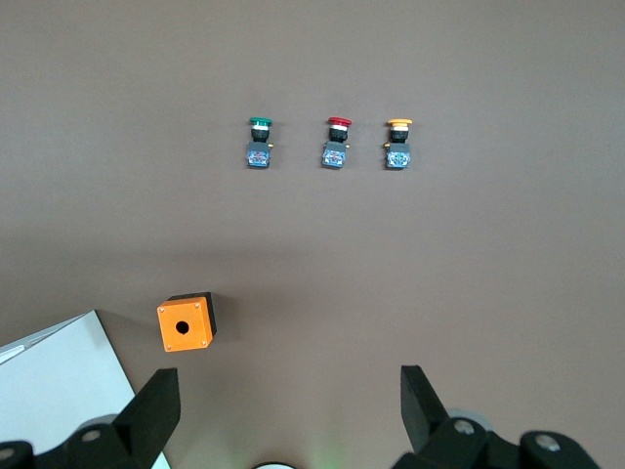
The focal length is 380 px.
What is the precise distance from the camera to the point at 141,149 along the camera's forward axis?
24.93 inches

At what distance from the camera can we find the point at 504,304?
67.0 centimetres

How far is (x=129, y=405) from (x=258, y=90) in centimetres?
58.2

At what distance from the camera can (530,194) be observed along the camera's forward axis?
2.112 ft

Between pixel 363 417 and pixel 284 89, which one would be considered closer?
pixel 284 89

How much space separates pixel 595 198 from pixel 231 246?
632 mm

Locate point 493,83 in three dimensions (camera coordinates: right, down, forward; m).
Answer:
(0.295, -0.251, 0.618)

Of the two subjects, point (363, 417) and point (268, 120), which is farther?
point (363, 417)

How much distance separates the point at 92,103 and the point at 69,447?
0.67 metres

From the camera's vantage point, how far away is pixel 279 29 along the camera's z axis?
1.992 feet

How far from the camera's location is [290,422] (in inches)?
27.59

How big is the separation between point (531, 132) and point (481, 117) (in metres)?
0.09

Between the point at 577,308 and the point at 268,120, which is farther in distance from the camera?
the point at 577,308

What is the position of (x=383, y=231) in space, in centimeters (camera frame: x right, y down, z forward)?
(11.8, -0.9, 65.2)

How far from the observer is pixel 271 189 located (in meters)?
0.64

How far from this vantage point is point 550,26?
23.84 inches

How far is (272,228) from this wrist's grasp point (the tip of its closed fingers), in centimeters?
49.7

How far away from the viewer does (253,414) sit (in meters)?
0.70

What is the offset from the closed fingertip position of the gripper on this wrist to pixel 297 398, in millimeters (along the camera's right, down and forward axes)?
(-21, 239, 530)

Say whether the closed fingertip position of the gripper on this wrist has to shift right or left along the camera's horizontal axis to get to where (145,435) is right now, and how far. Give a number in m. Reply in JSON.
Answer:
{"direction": "left", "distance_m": 0.043}

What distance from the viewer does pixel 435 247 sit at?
656 mm

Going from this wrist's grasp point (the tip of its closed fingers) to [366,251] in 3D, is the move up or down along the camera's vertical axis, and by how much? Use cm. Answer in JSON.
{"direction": "up", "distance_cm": 3.3}

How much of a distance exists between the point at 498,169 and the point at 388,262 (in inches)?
9.60

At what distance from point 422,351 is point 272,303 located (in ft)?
0.93

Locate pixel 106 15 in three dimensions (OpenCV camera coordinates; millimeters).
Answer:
(-335, -356, 603)
